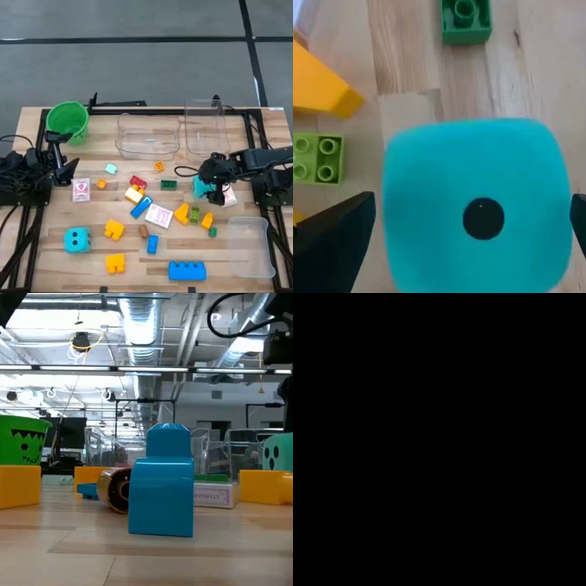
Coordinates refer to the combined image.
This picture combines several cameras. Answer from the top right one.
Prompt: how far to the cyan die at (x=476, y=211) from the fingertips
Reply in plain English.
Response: Measured at the fingertips, my distance to the cyan die at (x=476, y=211) is 5 millimeters.

